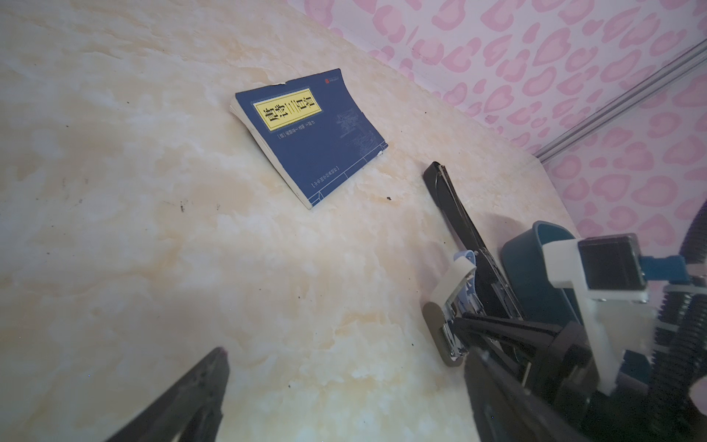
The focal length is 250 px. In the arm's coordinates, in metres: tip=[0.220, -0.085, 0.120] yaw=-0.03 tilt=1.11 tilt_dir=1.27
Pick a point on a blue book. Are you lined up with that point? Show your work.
Blue book: at (317, 139)
Where the gripper would land if it went straight down: (264, 378)
Gap right in the picture ≈ 0.019 m
Gap up in the picture ≈ 0.232 m
Picture right, in the arm's axes = (cos(yaw), sin(yaw)) = (cos(-0.03), sin(-0.03)) = (1.000, -0.030)
Picture up, in the arm's axes = (-sin(yaw), cos(yaw)) = (0.030, 1.000)
Move = gap right × picture right + gap up × picture up = 0.019 × (1.000, -0.030) + 0.232 × (0.030, 1.000) = (0.026, 0.231) m
Goal = tip + move = (0.220, -0.085) + (0.026, 0.231) = (0.246, 0.146) m
Length of the move = √(0.026² + 0.231²) = 0.232 m
Lined up (within 0.02 m)? 0.232 ≥ 0.02, so no
